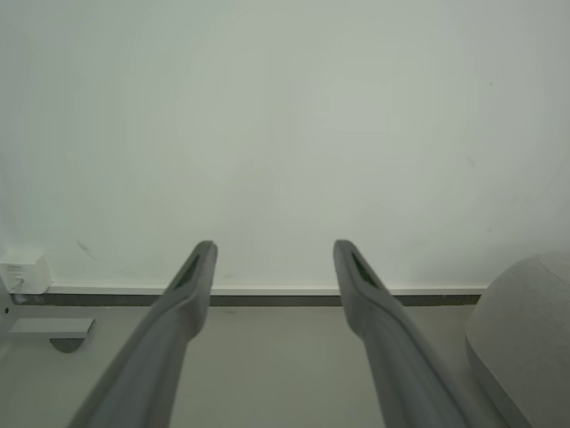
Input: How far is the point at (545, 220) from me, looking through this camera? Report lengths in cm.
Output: 78.7 cm.
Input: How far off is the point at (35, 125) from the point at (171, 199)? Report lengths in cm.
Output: 29.2 cm.
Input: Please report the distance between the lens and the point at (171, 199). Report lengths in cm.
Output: 62.4 cm.
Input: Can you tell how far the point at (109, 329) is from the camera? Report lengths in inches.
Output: 25.6 in.
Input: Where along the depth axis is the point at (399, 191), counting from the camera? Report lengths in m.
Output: 0.692 m.
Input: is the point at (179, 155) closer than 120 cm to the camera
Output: Yep.
